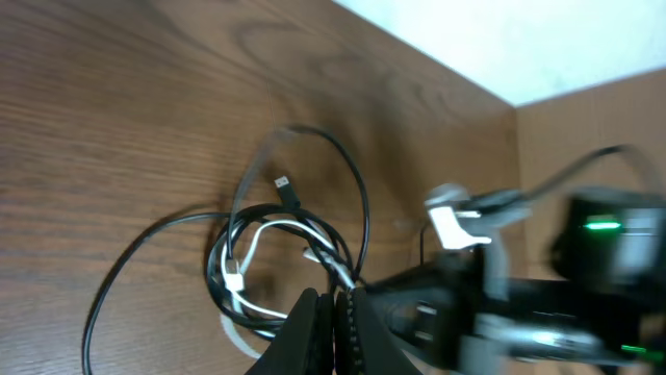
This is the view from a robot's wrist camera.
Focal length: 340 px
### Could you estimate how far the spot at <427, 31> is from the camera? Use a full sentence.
The spot at <427, 31> sits 55.0 centimeters from the camera.

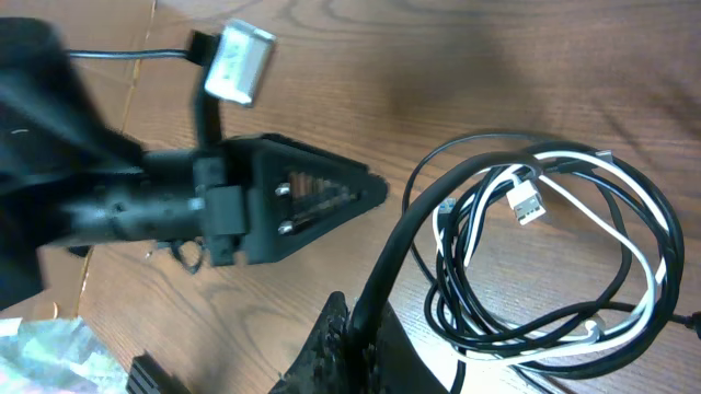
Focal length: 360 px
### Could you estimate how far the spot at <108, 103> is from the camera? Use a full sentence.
The spot at <108, 103> sits 84.7 centimeters from the camera.

